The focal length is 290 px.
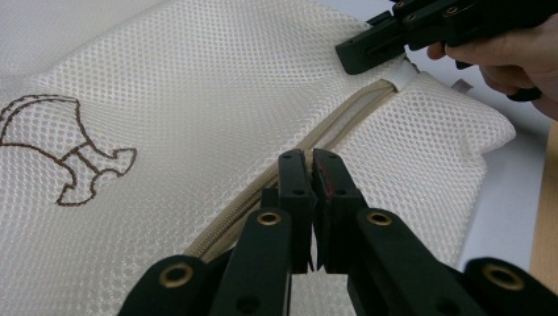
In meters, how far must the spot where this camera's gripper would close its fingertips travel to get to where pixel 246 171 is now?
0.04

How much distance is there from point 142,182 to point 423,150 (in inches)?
6.83

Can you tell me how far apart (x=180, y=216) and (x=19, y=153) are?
118 mm

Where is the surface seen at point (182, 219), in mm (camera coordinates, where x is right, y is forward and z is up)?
(-42, 124, -27)

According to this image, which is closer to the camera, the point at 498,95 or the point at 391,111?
the point at 391,111

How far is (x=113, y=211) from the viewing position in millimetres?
151

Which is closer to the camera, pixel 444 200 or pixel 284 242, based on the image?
pixel 284 242

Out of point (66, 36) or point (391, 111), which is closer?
point (391, 111)

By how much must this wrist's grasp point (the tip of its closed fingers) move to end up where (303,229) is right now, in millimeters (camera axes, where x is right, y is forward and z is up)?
(-3, -35, -12)

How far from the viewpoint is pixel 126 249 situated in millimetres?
116

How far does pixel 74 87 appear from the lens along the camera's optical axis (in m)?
0.20

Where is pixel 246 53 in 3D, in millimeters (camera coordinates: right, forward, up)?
(-25, 225, 83)

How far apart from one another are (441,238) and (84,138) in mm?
219

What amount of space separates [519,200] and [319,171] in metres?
0.20

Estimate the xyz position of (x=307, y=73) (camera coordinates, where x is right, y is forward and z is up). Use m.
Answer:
(0.022, 0.217, 0.065)

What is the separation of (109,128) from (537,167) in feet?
1.06

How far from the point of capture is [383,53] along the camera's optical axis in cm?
19.9

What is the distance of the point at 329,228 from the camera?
0.08m

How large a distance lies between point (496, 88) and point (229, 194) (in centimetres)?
21.7

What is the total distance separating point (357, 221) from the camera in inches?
2.73

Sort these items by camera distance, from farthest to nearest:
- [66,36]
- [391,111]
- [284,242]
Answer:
1. [66,36]
2. [391,111]
3. [284,242]

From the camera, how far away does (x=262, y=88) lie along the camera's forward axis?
0.22 metres

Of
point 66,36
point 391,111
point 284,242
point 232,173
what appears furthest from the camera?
point 66,36

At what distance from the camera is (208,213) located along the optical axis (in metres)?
0.12

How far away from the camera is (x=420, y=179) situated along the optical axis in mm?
169

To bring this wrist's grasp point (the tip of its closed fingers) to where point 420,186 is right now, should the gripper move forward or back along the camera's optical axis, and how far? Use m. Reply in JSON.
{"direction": "forward", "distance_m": 0.053}

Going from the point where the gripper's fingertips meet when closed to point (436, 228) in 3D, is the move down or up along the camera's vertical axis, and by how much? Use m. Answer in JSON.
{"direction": "down", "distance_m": 0.031}
